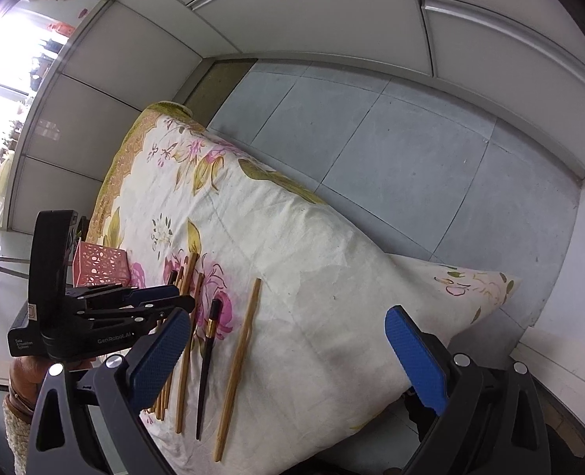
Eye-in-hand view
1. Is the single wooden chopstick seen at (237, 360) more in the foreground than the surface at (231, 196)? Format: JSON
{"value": true}
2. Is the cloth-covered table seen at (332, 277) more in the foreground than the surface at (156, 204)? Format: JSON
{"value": true}
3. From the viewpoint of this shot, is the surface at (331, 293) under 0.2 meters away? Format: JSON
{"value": true}
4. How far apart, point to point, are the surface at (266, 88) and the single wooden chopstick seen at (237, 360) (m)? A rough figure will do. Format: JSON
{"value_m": 0.85}
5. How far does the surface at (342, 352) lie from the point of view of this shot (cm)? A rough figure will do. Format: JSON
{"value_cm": 15}
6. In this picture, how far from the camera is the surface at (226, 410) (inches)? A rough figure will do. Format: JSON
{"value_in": 7}
